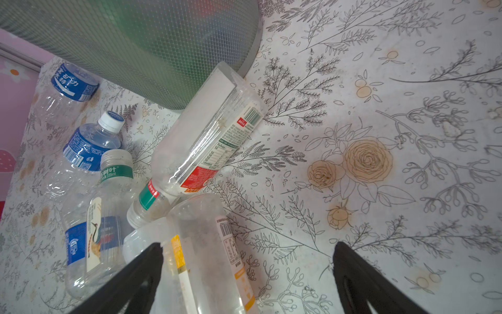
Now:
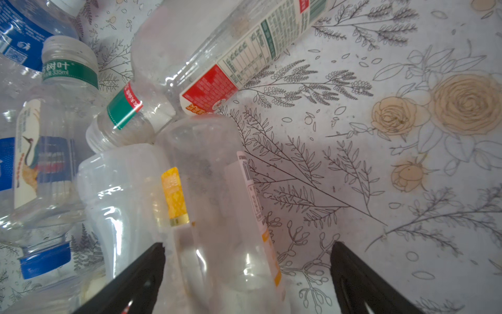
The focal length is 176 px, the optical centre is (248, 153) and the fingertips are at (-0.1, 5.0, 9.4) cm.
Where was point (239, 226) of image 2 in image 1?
[220, 269]
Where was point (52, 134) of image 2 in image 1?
[108, 215]
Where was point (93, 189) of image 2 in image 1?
[132, 253]
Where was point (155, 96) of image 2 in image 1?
[166, 187]
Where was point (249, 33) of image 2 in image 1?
[213, 147]
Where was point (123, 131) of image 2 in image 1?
[149, 209]
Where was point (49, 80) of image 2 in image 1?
[104, 181]
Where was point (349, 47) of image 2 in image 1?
[287, 130]
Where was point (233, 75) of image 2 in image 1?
[211, 166]
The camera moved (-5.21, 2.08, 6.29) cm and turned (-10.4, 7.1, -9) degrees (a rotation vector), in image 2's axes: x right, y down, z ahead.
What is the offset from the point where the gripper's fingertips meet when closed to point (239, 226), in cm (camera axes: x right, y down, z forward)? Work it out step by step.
In image 1: (220, 269)
Lens distortion: small
Corrected for the turn = (220, 269) rotated by (10.4, -7.1, 9) degrees = (186, 224)
Parallax in x = 186 - 239 = -53 px
Pixels from centre = 186 - 248 = -62 px
Depth = (focal length · move right - pixels from centre · move ahead) / parallax = (176 · (-5.21) - (-62) · 6.29) / (-53) = (-916.96 - (-389.98)) / (-53) = -526.98 / (-53) = 9.9 cm
Right of the camera ≈ -0.5 cm
Down from the camera ≈ 3.9 cm
From the fingertips = (right, down, depth) - fingertips = (-0.5, 3.9, 9.9) - (-0.1, 5.0, 9.4) = (-0.4, -1.1, 0.5) cm
If I closed now, would that point be between the fingertips? maybe
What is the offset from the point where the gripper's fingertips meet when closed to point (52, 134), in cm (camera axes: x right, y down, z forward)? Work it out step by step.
In image 1: (108, 215)
Lens distortion: small, but non-square pixels can throw off triangulation
Estimated depth ≈ 13.0 cm
Right of the camera = (x - centre x) · depth / focal length = (52 - 248) · 13.0 / 176 = -14.5 cm
Down from the camera = (y - centre y) · depth / focal length = (134 - 153) · 13.0 / 176 = -1.4 cm
From the fingertips = (right, down, depth) - fingertips = (-14.5, -1.4, 13.0) - (-0.1, 5.0, 9.4) = (-14.4, -6.4, 3.6) cm
If I closed now, would that point be between the fingertips? no
